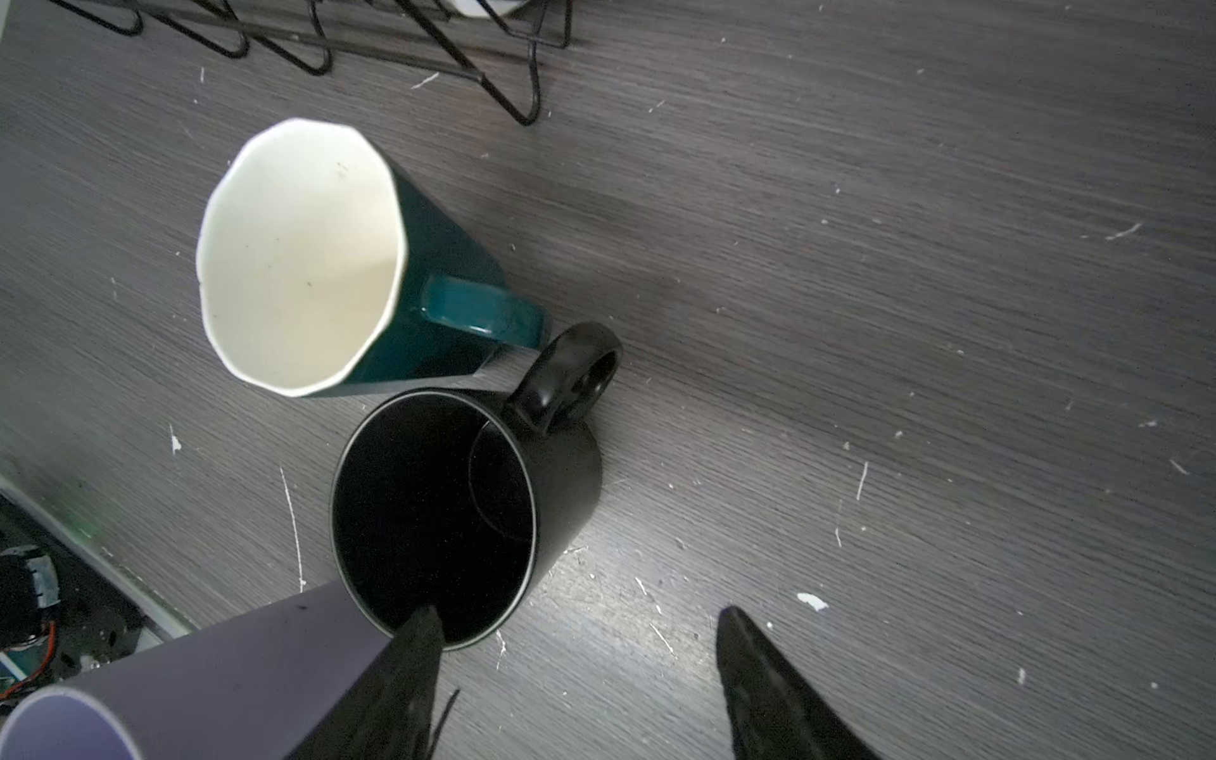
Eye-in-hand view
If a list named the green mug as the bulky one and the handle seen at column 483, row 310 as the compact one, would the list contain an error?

no

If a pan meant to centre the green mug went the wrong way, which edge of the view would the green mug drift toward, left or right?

left

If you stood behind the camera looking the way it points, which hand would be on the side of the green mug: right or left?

left

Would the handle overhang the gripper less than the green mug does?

yes

